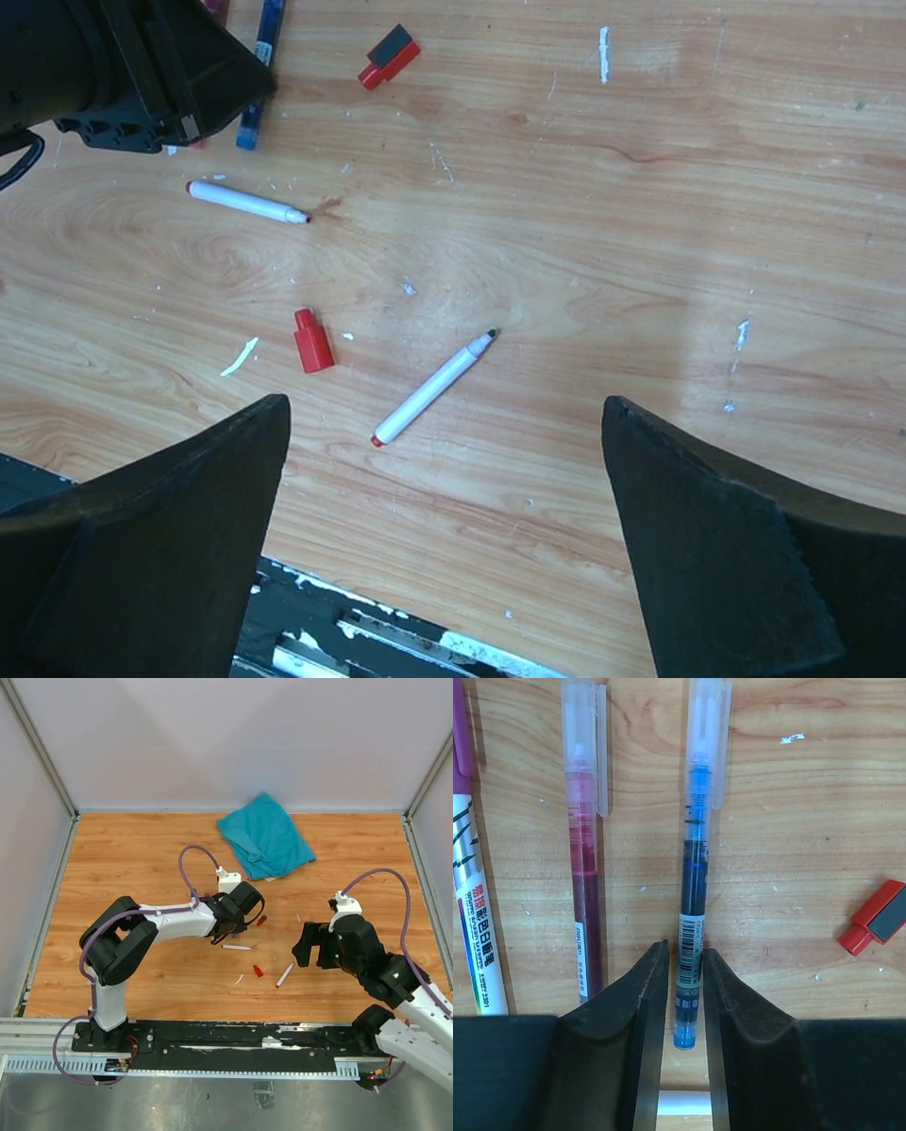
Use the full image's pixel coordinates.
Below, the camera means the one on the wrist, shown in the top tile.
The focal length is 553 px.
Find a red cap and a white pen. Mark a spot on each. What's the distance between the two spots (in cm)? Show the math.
Red cap: at (312, 341), depth ~ 29.2 cm
White pen: at (433, 388), depth ~ 27.5 cm
Gap in the image plane ~ 6.9 cm
Depth gap = 29.2 - 27.5 = 1.7 cm
Straight-line distance = sqrt(gap in the image plane**2 + depth gap**2) = sqrt(6.9**2 + 1.7**2) = 7.1 cm
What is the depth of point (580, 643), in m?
0.26
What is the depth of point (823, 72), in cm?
22.8
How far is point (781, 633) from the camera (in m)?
0.07
